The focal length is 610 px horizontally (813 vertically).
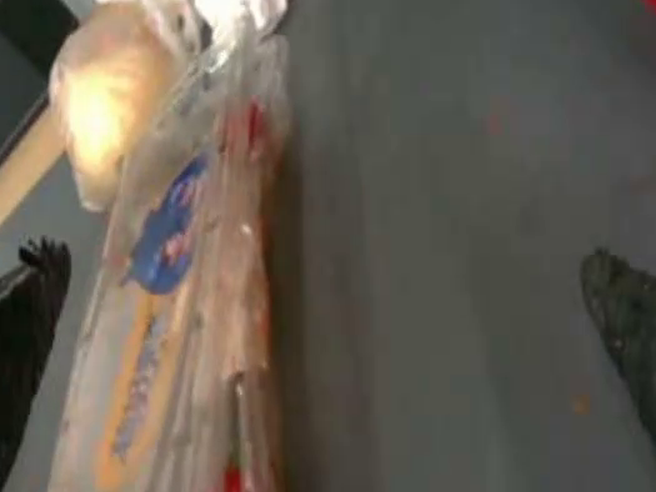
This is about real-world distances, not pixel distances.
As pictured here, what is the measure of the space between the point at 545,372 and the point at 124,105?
28.8 centimetres

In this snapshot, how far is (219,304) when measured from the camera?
220 mm

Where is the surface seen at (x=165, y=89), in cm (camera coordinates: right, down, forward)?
(-10.2, -7.4, 37.4)

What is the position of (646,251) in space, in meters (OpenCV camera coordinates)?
(0.080, 0.001, 0.162)

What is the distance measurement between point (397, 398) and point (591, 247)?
0.065 m

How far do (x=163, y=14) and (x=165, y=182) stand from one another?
142 mm

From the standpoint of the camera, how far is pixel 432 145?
0.754 ft

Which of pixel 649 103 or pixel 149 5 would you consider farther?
pixel 149 5

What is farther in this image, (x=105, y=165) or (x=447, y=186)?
(x=105, y=165)

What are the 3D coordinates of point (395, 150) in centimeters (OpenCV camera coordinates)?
(2.5, -2.8, 24.3)

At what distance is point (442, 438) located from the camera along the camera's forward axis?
7.03 inches

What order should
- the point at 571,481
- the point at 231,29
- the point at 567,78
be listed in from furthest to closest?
1. the point at 231,29
2. the point at 567,78
3. the point at 571,481

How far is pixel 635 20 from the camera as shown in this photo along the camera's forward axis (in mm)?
193

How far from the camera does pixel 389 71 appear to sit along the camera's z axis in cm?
26.6

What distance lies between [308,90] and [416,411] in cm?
15.4

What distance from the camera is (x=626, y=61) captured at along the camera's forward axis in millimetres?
190

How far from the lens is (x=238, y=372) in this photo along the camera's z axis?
0.208 m

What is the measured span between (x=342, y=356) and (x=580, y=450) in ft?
0.276

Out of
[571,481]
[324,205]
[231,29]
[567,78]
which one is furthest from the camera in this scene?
[231,29]

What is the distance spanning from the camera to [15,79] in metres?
0.652

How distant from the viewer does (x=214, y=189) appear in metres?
0.247

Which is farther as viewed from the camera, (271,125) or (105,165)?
(105,165)

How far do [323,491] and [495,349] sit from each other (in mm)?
65
